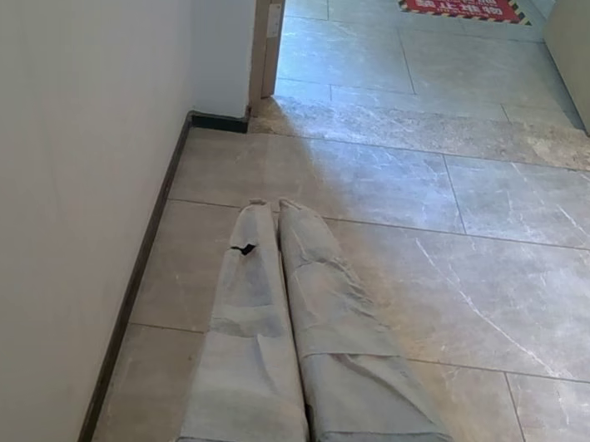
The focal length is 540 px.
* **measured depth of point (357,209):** 146.4 cm.
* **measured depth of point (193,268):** 122.0 cm.
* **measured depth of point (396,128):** 181.0 cm.
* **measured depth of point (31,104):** 55.4 cm.
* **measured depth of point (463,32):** 255.5 cm.
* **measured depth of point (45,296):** 64.8 cm.
